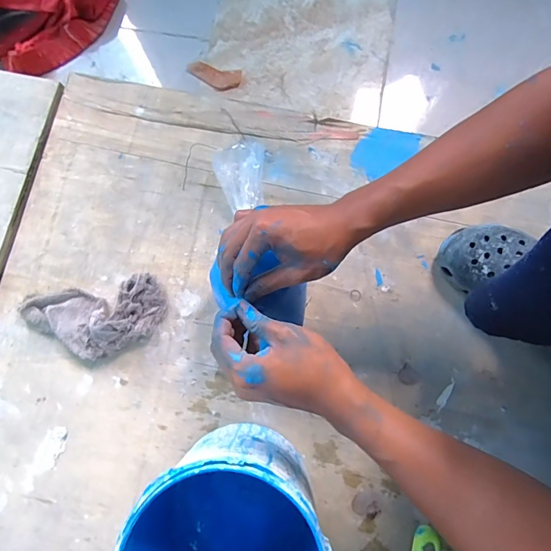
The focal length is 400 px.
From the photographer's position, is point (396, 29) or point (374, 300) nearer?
point (374, 300)

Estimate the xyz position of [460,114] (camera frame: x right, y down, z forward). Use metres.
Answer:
(0.312, -0.272, 0.679)

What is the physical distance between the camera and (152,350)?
0.547m

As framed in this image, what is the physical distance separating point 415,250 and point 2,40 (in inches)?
29.83

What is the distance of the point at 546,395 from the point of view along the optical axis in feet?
1.714

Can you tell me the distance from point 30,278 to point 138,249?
154 mm

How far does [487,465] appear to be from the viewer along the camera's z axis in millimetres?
309

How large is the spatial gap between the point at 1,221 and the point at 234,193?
327 mm

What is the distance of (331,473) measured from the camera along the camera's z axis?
0.518 meters

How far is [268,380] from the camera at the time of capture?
0.345 metres

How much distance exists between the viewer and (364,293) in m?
0.555

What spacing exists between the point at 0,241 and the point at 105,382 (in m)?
0.246

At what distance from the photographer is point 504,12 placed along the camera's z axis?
69.3 centimetres

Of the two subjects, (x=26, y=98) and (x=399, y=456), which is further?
(x=26, y=98)

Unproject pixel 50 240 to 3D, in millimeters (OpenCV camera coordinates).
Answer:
(-320, -50, 572)

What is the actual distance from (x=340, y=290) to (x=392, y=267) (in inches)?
3.17

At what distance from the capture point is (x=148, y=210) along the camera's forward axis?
1.899 feet

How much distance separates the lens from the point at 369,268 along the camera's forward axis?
56.1 centimetres

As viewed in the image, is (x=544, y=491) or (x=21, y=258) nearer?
(x=544, y=491)

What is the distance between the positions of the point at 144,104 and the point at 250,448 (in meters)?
0.503

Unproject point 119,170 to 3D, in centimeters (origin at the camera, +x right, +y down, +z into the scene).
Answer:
(-22.7, -15.3, 58.8)

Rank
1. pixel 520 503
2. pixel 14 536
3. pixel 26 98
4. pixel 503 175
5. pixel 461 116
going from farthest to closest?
pixel 461 116 → pixel 26 98 → pixel 14 536 → pixel 503 175 → pixel 520 503

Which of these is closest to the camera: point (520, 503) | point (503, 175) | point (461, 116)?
point (520, 503)
